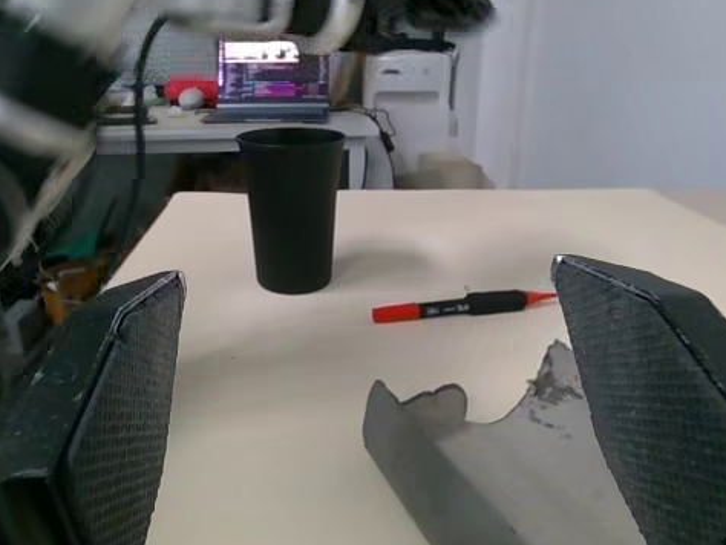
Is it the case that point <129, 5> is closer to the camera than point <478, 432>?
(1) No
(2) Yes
(2)

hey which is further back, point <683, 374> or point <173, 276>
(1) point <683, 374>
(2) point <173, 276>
(2)

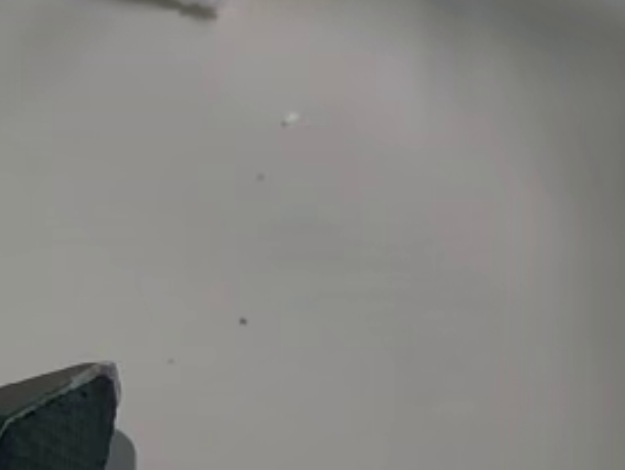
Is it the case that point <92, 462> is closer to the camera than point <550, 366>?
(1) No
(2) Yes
(2)

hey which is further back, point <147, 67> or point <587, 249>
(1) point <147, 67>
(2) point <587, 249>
(1)

